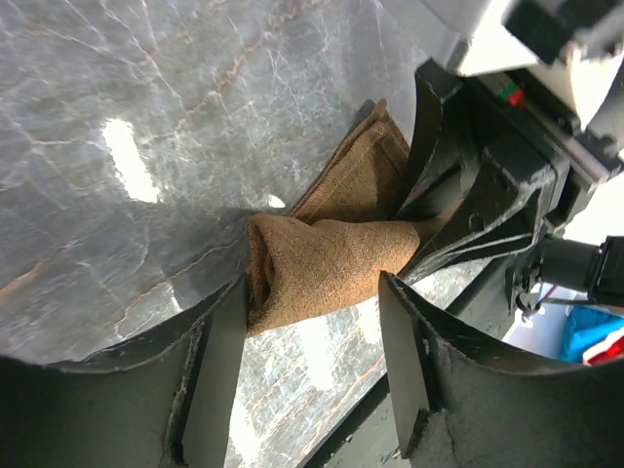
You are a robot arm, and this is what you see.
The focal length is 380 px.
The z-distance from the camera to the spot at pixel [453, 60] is 0.096 meters.
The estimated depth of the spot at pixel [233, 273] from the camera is 0.173 meters.
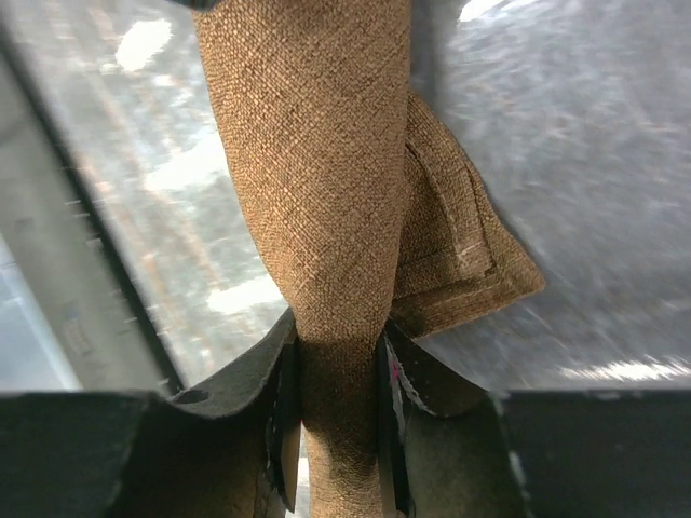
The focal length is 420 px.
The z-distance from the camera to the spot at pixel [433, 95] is 0.117 meters.
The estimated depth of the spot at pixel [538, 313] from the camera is 0.123 meters.
